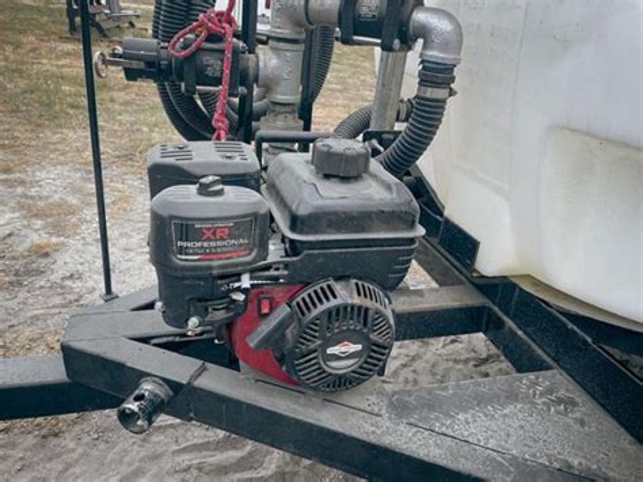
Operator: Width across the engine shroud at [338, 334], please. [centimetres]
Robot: Roughly 15.3cm.
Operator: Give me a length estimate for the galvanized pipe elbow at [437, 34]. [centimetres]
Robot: That's around 9.5cm.
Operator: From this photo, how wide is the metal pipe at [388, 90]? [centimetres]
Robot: roughly 4.2cm
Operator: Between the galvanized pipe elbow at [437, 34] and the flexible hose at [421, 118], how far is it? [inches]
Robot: Roughly 4.7in in a straight line.
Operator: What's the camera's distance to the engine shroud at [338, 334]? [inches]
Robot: It's about 46.2in away.
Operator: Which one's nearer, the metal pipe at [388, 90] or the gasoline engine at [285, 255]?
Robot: The gasoline engine is closer.
